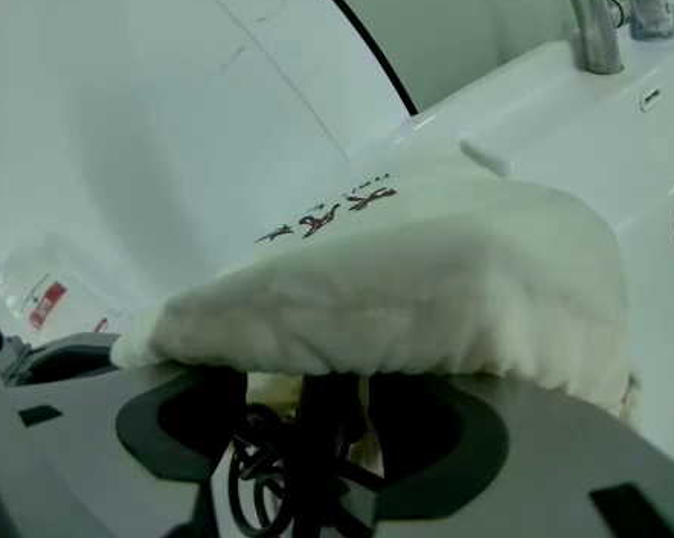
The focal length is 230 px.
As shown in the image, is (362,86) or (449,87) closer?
(362,86)

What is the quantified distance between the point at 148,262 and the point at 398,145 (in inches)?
23.78

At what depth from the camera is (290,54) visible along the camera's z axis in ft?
0.612

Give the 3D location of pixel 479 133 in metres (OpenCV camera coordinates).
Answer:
(0.158, -0.139, 0.206)

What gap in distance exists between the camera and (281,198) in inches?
12.98

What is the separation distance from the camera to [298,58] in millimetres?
191

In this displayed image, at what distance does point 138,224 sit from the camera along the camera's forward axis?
0.379 m

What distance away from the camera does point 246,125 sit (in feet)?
0.815

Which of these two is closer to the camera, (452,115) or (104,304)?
(452,115)

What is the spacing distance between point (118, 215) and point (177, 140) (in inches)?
10.90

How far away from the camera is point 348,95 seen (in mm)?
222

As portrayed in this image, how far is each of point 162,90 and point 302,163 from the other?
23.1 cm

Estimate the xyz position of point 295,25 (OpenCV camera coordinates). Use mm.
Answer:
(-36, -259, 163)

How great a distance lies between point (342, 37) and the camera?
0.572ft

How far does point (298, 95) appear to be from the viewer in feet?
0.729

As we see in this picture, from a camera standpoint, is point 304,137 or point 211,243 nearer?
point 304,137

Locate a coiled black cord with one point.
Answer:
(281, 493)

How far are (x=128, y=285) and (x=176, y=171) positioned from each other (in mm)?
524
